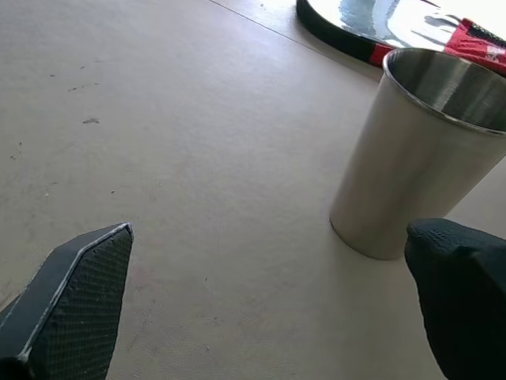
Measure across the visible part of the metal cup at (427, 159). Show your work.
True size ≈ 5.4 cm
Edges: (373, 100), (462, 197)
Size in the image = √((462 − 373)² + (197 − 100)²) = 132 px
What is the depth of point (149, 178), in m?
0.192
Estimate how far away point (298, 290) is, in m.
0.161
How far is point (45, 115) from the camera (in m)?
0.211
